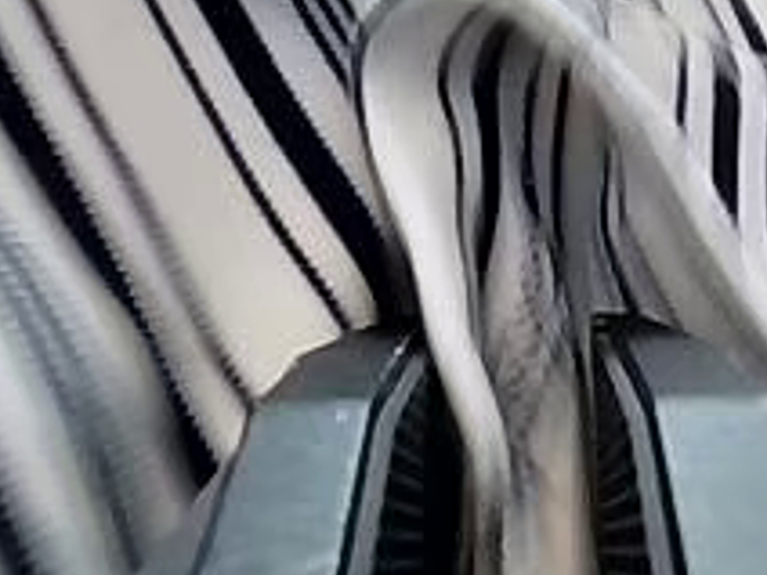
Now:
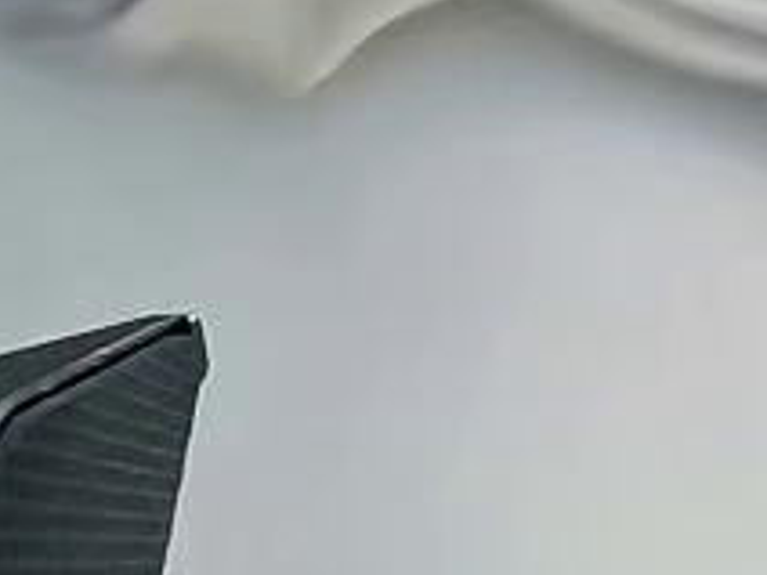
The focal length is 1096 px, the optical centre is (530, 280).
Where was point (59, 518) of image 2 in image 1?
on the gripper
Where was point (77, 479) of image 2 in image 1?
on the gripper
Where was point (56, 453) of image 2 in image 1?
on the gripper
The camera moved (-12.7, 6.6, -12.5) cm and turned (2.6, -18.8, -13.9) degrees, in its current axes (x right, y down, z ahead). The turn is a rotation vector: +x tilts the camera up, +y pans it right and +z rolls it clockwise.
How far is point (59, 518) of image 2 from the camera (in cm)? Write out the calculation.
Match in image 1: it moves with the camera, so can't triangulate
Estimated depth ≈ 7.6 cm
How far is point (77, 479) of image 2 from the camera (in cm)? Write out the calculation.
Match in image 1: it moves with the camera, so can't triangulate
Estimated depth ≈ 7.8 cm
